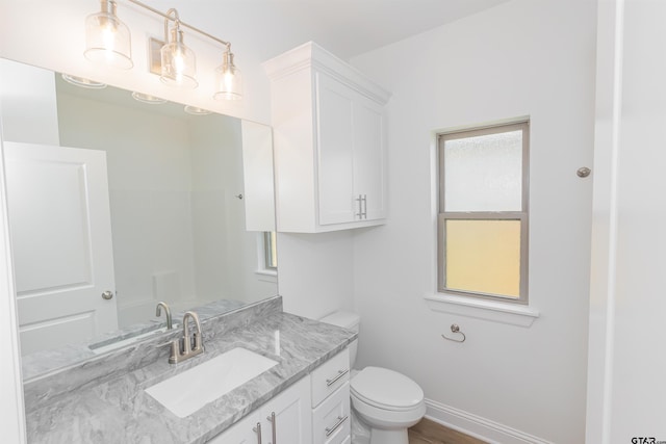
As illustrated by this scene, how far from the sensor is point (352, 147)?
6.06ft

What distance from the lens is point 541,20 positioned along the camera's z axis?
163 centimetres

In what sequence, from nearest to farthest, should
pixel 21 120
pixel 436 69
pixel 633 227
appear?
pixel 633 227 < pixel 21 120 < pixel 436 69

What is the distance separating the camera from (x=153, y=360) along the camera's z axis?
4.07 ft

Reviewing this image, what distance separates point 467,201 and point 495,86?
724 mm

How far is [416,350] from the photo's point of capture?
2146 mm

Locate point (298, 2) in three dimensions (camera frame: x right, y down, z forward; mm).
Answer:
(-206, -1295, 1727)

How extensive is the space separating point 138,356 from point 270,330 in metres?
0.59

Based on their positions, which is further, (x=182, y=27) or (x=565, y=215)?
(x=565, y=215)

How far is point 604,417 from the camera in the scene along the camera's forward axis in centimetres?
44

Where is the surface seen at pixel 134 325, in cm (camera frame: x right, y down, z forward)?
(-84, 44, 124)

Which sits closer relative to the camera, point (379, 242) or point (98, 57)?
point (98, 57)

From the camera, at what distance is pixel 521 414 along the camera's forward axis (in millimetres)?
1787

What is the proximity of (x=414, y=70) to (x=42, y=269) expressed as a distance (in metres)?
2.26

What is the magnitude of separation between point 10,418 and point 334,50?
94.6 inches

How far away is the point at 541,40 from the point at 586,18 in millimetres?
192

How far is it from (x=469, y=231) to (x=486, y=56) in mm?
1106

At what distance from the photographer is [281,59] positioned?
161 cm

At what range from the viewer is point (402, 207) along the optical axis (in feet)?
7.09

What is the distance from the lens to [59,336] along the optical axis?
1041 mm

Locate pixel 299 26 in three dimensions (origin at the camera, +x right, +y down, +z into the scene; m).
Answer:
(-0.22, -1.27, 1.90)

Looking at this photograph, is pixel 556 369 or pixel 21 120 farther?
pixel 556 369

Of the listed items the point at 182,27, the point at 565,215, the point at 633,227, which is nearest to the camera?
the point at 633,227
